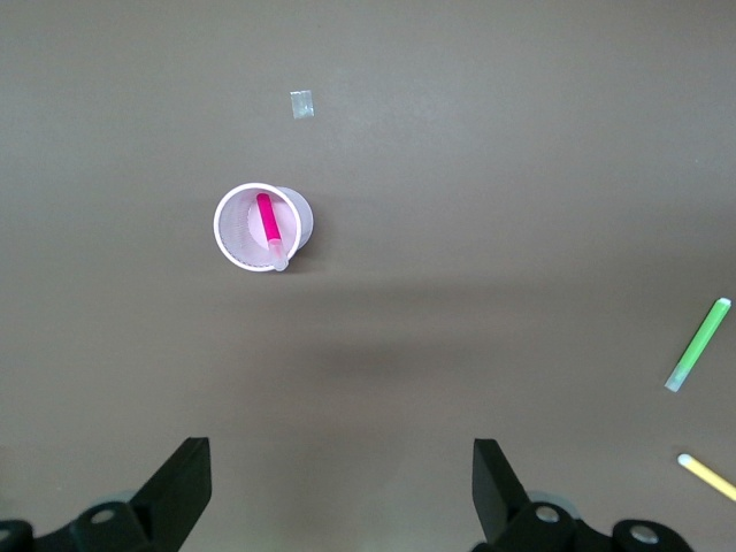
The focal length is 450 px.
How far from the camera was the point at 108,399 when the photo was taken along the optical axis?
608 millimetres

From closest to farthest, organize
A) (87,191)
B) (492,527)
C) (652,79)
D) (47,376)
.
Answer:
(492,527) < (652,79) < (87,191) < (47,376)

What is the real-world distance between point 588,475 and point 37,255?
2.585 feet

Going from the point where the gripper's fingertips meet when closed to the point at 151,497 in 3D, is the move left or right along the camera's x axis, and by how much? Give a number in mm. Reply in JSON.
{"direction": "left", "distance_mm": 47}

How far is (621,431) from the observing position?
1.944ft

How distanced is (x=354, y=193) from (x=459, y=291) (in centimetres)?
17.7

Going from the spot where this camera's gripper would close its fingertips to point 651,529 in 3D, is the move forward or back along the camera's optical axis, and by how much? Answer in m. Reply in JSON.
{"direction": "back", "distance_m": 0.069}

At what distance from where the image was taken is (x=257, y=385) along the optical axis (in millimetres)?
596

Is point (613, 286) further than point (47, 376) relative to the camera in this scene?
No

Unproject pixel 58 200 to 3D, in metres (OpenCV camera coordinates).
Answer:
(-0.392, -0.100, 0.551)

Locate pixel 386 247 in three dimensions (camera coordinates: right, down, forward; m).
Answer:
(0.019, -0.041, 0.551)

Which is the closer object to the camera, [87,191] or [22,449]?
[87,191]

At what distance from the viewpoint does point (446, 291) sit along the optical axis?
0.560m

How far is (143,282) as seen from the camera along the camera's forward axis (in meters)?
0.570

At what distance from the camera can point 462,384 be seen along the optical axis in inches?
23.06

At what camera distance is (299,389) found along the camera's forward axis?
1.953ft

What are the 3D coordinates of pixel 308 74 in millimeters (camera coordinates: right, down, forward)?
(-72, -238, 510)

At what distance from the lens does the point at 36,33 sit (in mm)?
511

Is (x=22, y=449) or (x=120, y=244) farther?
(x=22, y=449)

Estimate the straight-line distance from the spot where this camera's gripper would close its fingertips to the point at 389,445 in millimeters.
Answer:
475

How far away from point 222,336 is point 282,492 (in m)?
0.243

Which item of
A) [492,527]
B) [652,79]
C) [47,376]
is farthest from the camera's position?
[47,376]

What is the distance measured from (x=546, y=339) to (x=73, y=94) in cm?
65.1

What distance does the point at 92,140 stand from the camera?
53.5 cm

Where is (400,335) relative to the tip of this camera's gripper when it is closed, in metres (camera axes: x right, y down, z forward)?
(0.048, 0.007, 0.410)

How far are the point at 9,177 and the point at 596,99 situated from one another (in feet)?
2.332

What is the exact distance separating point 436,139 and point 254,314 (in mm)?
313
